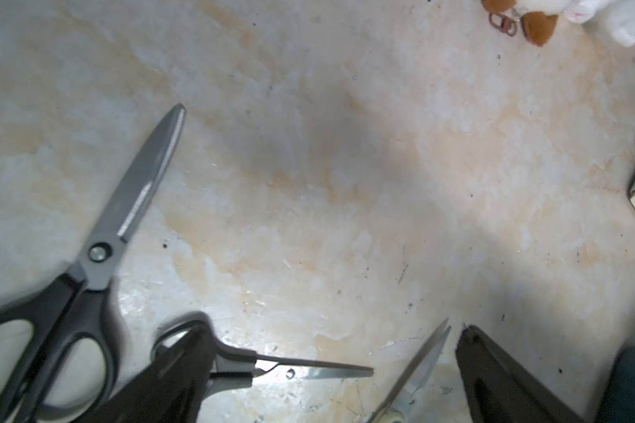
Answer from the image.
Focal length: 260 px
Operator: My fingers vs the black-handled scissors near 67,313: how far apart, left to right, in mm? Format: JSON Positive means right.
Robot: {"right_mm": -138}
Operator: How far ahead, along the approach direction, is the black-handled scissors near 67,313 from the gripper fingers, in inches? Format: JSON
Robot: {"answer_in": 1.1}
